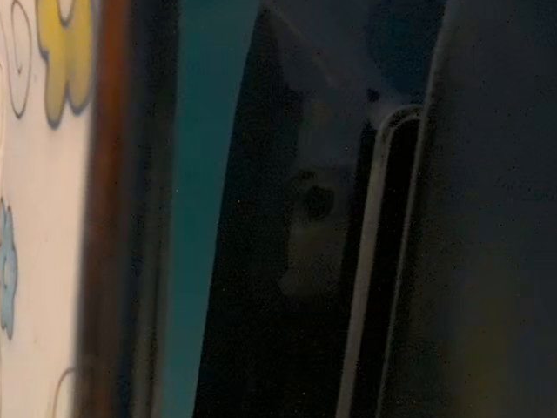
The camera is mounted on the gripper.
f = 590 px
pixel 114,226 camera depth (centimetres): 6.0
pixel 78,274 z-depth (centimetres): 6.3
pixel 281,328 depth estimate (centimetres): 18.3
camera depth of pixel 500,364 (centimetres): 14.2
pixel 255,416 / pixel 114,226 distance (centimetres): 13.6
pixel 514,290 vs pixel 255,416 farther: pixel 255,416
